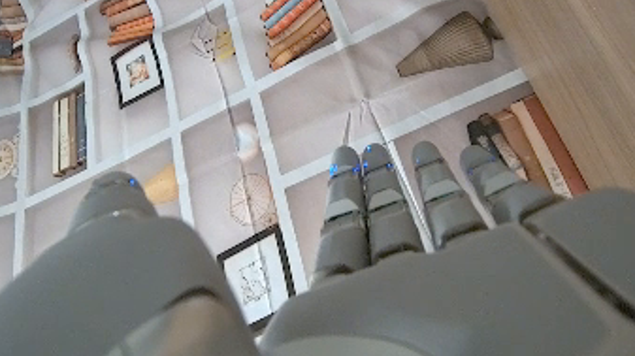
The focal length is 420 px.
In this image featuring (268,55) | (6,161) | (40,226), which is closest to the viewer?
(268,55)

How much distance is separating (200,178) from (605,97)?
49.5 centimetres

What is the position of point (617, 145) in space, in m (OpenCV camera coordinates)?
(0.255, -0.026, 0.344)

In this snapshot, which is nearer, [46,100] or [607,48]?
[607,48]

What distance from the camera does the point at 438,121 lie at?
1.665 ft

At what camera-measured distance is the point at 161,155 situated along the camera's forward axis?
65.2 centimetres

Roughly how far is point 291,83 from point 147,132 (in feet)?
0.824

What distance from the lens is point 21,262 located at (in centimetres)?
69.2

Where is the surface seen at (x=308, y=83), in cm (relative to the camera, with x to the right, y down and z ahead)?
(-1.2, -12.4, 59.0)

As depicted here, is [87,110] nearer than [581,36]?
No

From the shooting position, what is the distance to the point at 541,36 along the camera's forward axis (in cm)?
40.0

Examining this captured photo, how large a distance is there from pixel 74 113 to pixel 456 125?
65.4cm

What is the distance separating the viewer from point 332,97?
569mm

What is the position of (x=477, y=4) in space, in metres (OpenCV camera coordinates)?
(0.212, -0.211, 0.532)

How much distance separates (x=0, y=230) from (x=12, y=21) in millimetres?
435

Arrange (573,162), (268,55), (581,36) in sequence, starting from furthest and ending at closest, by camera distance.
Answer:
(268,55) → (573,162) → (581,36)

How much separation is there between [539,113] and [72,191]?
2.288ft

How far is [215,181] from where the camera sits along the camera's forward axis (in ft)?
1.968

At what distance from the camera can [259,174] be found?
0.578 m

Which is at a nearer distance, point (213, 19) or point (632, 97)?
point (632, 97)

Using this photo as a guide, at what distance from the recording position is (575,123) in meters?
0.402

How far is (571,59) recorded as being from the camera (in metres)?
0.358

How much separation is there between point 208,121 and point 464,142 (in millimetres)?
372
